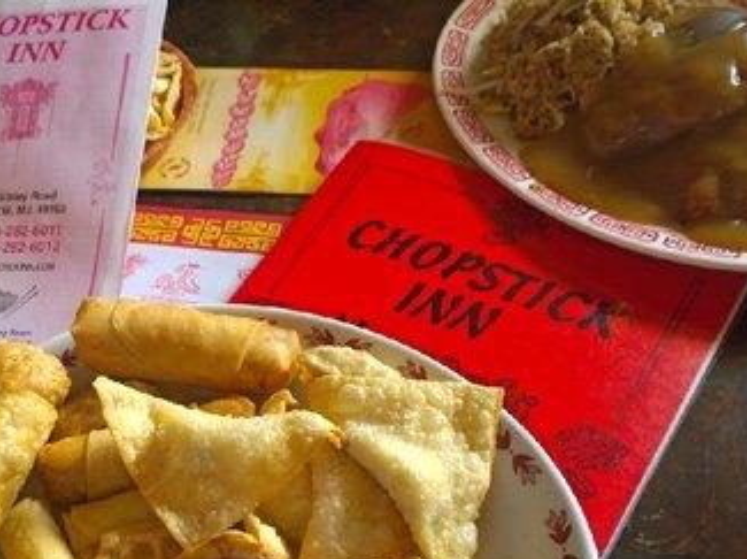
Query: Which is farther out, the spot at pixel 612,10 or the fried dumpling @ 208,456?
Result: The more distant is the spot at pixel 612,10.
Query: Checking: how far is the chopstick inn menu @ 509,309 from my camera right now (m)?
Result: Somewhere near 0.684 meters.
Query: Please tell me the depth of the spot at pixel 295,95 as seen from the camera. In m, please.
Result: Depth: 0.811 meters.
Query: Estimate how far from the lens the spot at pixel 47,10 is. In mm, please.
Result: Somewhere near 751 millimeters.
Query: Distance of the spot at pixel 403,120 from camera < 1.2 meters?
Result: yep
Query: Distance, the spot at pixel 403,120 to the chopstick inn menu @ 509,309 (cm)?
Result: Somewhere around 16.2 centimeters.
